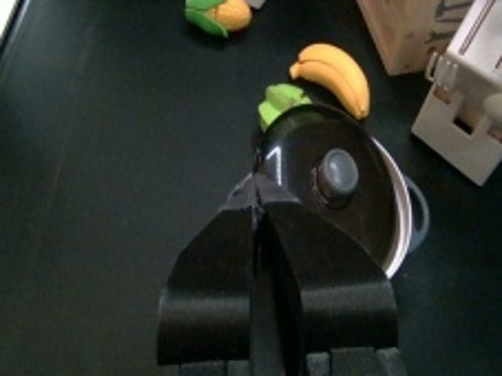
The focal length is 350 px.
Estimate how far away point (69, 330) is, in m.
0.256
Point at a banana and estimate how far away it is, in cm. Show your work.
Pixel: (330, 67)
Opposite edges: (299, 53), (369, 96)
Apparent span = sqrt((369 - 299)**2 + (96 - 53)**2) = 82 px
Real span ~ 8.1 cm
Depth = focal length * real span / apparent span = 350 * 8.1 / 82 = 34.6 cm
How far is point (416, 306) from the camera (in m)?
0.265
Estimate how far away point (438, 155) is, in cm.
33.3
